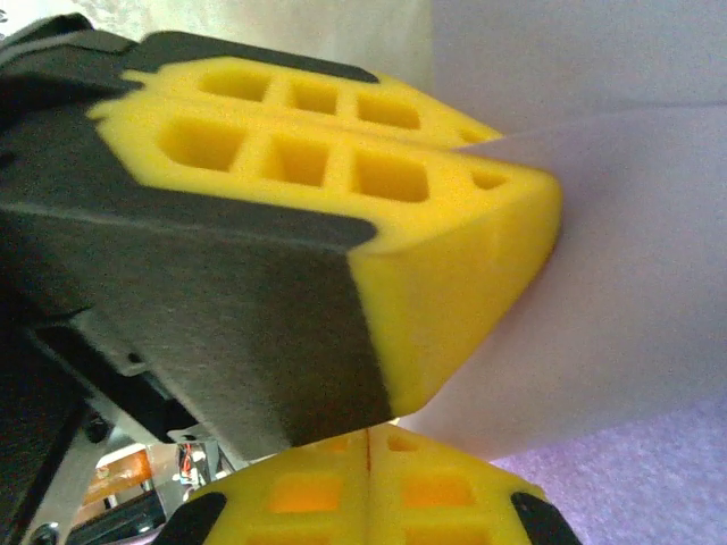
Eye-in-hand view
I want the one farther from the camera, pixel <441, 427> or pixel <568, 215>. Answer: Pixel <441, 427>
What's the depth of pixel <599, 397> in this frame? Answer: 7.6 cm
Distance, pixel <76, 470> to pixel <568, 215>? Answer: 9.6 cm
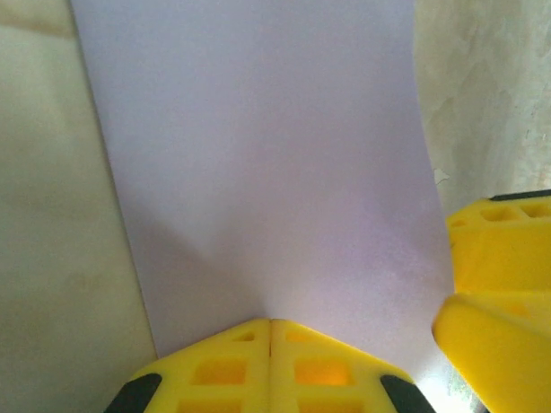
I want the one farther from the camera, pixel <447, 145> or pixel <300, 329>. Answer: Pixel <447, 145>
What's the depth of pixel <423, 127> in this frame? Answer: 12.9 cm
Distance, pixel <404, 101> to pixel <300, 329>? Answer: 7.9 cm
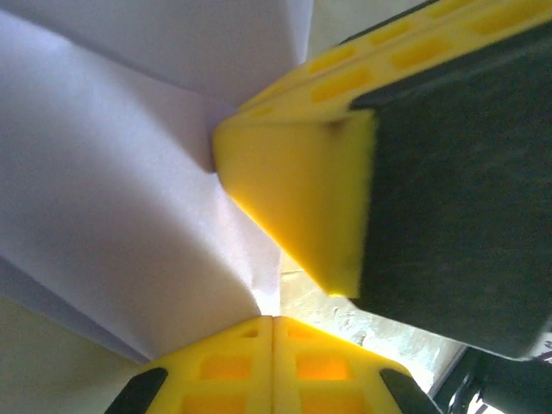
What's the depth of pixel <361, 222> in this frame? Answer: 4.9 cm
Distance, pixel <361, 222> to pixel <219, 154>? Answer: 3.6 cm
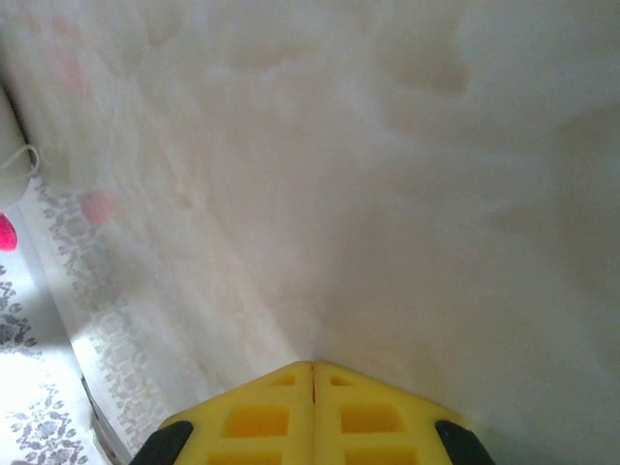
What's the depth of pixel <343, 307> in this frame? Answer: 7.9 cm
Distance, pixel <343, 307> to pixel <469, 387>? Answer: 2.7 cm
